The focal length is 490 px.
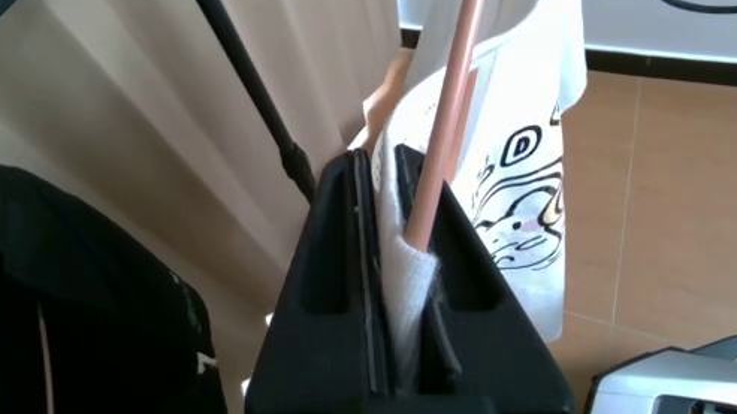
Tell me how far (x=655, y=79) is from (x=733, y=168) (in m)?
0.348

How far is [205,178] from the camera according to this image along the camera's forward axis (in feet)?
2.746

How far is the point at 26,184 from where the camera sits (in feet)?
1.278

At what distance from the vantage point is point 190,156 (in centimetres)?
78.1

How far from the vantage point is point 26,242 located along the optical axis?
340mm

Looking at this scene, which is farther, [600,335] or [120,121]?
[600,335]

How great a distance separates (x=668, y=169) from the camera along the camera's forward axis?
1340mm

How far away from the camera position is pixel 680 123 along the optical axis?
139.5 cm

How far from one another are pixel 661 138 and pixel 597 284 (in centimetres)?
48.3

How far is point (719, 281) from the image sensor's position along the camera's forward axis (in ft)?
3.859

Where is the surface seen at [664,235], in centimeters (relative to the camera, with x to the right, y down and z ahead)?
(74.2, 7.0, 125.8)

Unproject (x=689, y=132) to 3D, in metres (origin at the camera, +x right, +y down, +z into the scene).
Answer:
(0.888, -0.208, 1.375)

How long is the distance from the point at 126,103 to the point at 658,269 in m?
1.225

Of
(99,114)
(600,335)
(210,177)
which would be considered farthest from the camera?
(600,335)

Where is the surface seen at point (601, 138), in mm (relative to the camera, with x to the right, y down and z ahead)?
(675, -201, 1434)

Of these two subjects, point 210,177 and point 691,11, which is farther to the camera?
point 691,11

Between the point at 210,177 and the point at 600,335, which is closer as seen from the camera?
the point at 210,177

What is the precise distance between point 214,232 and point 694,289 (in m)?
1.102

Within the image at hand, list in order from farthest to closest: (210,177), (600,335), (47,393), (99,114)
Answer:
(600,335) → (210,177) → (99,114) → (47,393)

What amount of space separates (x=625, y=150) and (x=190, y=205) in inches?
46.92

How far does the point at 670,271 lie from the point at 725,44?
64.8cm

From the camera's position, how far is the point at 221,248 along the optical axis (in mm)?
953

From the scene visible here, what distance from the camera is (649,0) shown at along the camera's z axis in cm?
131.0
